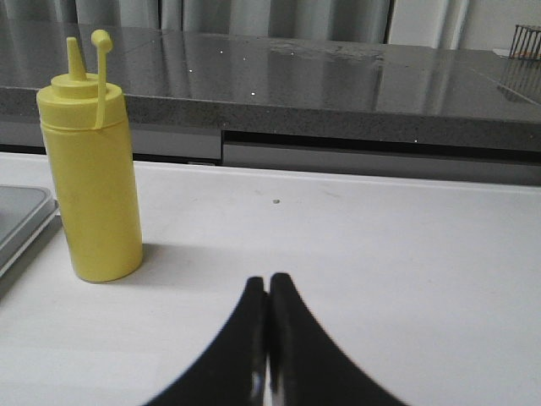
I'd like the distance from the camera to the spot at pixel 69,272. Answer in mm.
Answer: 379 mm
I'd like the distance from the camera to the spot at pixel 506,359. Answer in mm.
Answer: 318 mm
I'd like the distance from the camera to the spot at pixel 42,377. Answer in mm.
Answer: 285 mm
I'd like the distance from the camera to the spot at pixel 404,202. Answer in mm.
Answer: 528 mm
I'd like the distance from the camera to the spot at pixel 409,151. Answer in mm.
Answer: 593 mm
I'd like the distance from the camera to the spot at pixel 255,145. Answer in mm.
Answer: 594 mm
